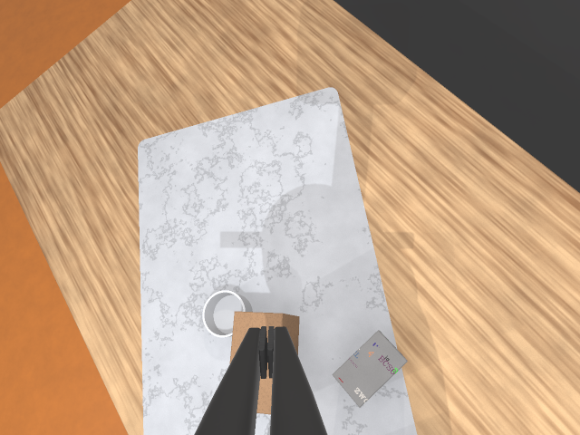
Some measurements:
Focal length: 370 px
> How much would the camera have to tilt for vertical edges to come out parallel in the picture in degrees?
68°
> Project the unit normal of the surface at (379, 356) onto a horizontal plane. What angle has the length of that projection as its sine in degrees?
0°
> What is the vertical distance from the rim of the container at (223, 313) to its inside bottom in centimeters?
2.2 cm
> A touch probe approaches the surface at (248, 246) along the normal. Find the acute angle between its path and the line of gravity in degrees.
0°
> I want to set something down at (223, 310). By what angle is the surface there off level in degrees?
0°
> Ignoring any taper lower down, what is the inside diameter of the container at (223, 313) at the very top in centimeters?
4.6 cm
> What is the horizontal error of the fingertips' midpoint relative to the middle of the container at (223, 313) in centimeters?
13.0 cm
